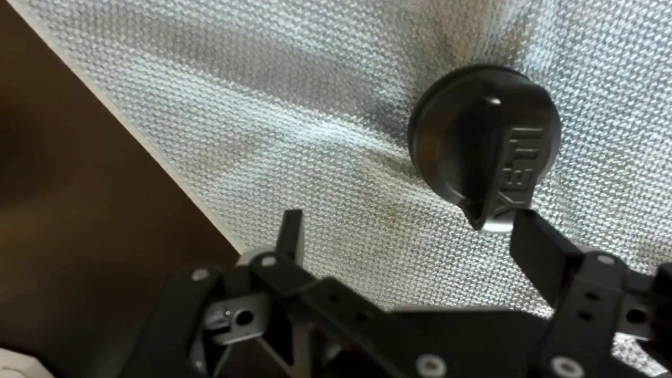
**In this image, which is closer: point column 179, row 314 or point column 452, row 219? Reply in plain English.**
Looks like point column 179, row 314.

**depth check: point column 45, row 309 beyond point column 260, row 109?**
Yes

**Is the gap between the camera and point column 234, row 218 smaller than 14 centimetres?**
No

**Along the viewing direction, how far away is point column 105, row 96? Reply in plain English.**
The camera is 24.4 centimetres from point column 105, row 96.

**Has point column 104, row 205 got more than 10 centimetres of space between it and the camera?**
Yes

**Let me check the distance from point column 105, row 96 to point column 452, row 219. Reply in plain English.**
~24.4 centimetres

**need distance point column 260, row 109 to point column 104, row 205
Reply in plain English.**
Straight line: 13.6 centimetres.

